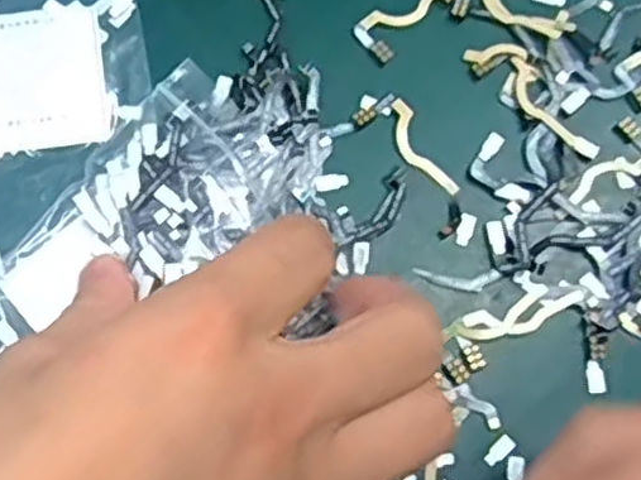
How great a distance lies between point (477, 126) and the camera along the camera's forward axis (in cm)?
30.3

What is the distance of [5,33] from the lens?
0.294 meters

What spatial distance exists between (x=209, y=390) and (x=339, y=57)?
0.157 metres

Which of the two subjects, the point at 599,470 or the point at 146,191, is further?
the point at 146,191

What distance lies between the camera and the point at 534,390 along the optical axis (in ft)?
0.917

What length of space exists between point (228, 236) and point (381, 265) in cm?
5.3

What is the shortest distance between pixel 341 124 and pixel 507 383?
0.335ft

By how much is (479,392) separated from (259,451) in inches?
4.22

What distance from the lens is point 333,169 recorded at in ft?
0.972

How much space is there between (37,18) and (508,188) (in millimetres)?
172

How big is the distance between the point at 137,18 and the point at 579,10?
0.510 feet

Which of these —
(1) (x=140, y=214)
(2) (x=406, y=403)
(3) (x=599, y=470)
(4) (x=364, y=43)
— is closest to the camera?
(3) (x=599, y=470)

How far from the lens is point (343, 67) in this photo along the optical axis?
30.7cm

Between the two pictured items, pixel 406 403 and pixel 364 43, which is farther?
pixel 364 43

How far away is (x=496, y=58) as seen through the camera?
0.312 meters

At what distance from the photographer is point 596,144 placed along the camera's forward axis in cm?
30.5

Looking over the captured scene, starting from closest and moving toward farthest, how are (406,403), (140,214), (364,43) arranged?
(406,403) < (140,214) < (364,43)

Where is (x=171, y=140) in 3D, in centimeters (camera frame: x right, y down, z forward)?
(-4.9, -3.2, 27.6)

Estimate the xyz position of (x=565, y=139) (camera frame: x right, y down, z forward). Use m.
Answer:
(0.081, -0.033, 0.303)

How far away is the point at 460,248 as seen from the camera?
0.291 metres

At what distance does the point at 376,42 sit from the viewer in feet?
1.017

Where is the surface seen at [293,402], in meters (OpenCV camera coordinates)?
(-0.007, 0.038, 0.200)
